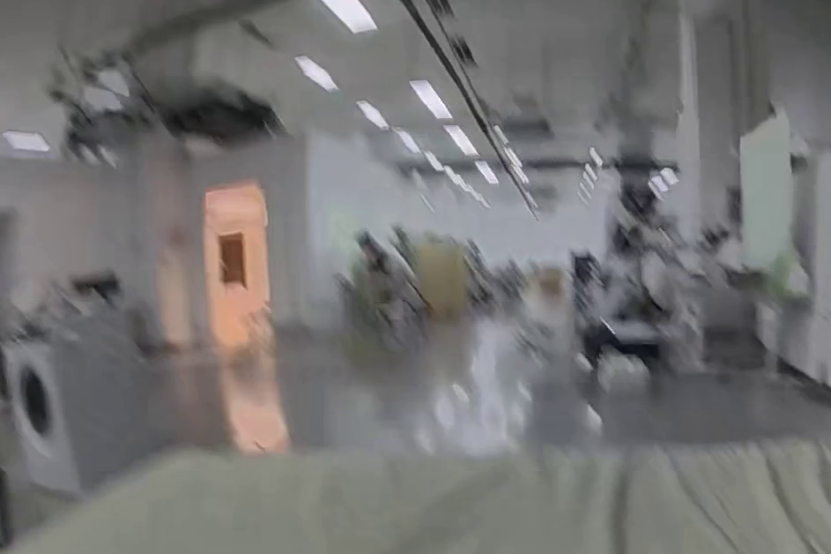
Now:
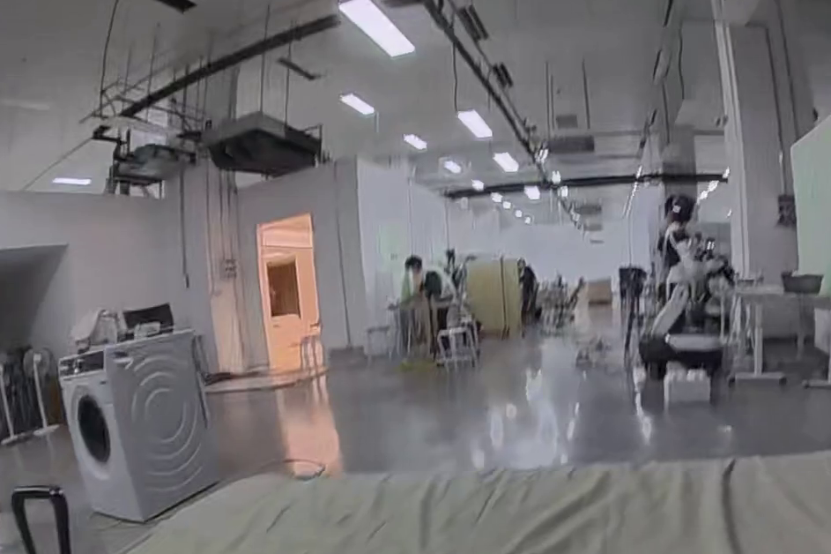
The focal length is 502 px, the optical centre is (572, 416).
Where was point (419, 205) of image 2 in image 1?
[372, 179]
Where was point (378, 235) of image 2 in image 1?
[328, 210]
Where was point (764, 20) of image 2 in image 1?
[729, 15]
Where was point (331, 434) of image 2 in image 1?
[276, 411]
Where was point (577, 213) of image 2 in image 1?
[532, 196]
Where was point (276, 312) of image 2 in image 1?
[224, 285]
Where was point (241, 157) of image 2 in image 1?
[196, 125]
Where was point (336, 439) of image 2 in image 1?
[280, 417]
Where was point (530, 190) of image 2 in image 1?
[484, 170]
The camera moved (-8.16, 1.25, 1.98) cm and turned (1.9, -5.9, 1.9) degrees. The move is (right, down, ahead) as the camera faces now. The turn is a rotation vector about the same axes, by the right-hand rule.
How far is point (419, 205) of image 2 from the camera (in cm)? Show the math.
Match in image 1: (372, 179)
Lens distortion: too large to triangulate
Depth by eye ≈ 708.9 cm
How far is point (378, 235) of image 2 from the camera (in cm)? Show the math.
Match in image 1: (328, 210)
Lens distortion: too large to triangulate
Depth by eye ≈ 664.2 cm
